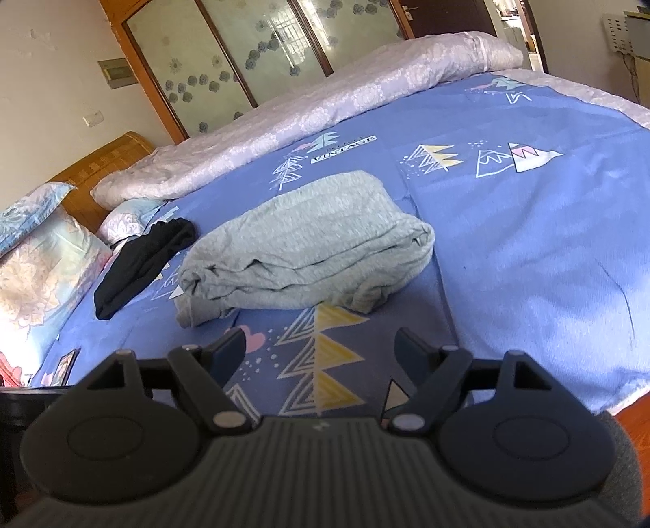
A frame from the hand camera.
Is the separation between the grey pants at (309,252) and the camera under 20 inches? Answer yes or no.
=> yes
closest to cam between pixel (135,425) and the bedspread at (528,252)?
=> pixel (135,425)
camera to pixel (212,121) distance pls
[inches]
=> approx. 84.4 inches
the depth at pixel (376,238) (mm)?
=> approx. 292 millimetres
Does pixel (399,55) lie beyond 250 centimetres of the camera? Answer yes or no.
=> no
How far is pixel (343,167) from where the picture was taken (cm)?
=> approx. 59.9 centimetres
